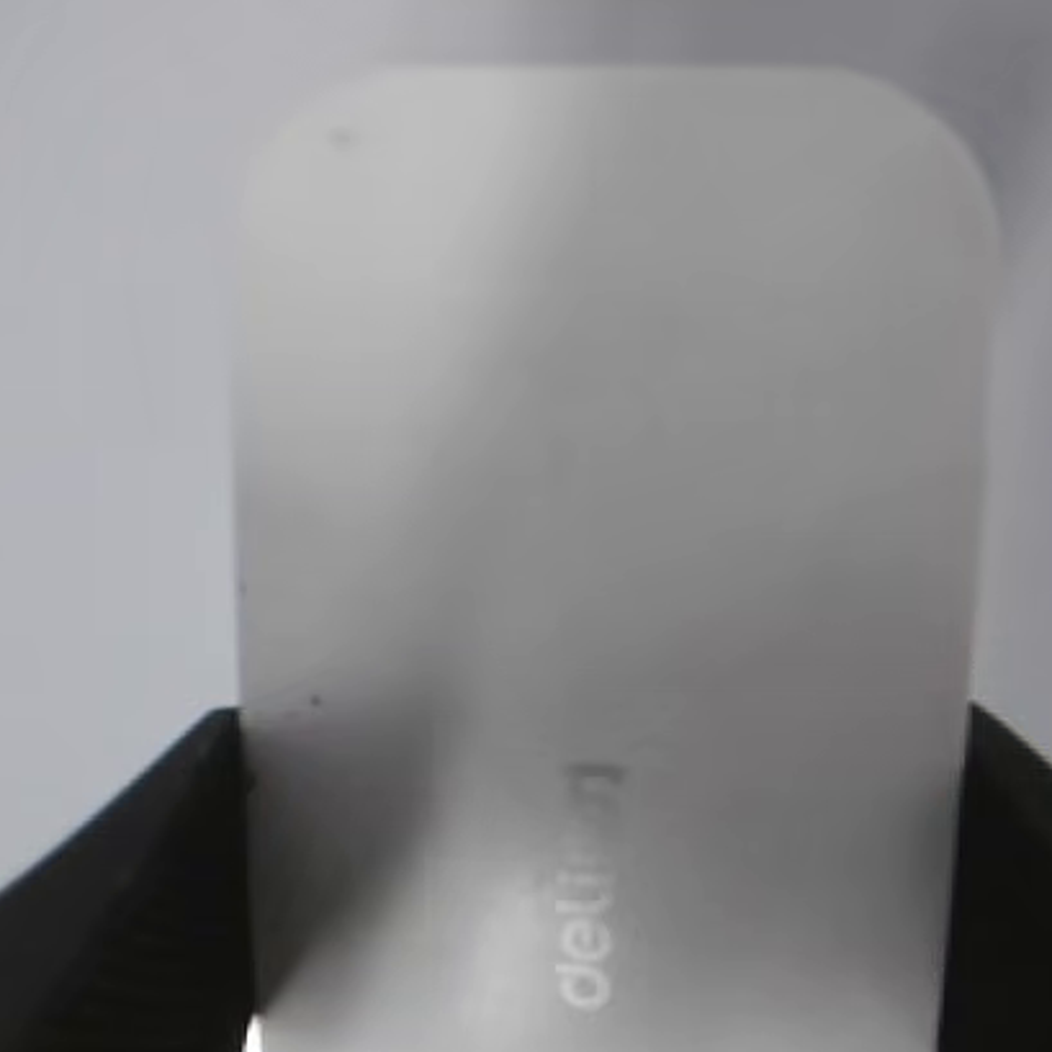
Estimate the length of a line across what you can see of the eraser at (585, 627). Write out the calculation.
Actual span: about 6.2 cm
Opposite edges: (240, 627), (970, 627)
Apparent span = 970 - 240 = 730 px
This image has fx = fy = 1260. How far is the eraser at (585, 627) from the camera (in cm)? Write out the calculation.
Depth = focal length * actual span / apparent span = 1260 * 6.2 / 730 = 10.7 cm
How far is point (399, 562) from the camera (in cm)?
10.6
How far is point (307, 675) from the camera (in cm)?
10.8
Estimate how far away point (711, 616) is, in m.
0.106
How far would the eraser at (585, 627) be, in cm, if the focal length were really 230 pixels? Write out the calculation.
Depth = focal length * actual span / apparent span = 230 * 6.2 / 730 = 2.0 cm
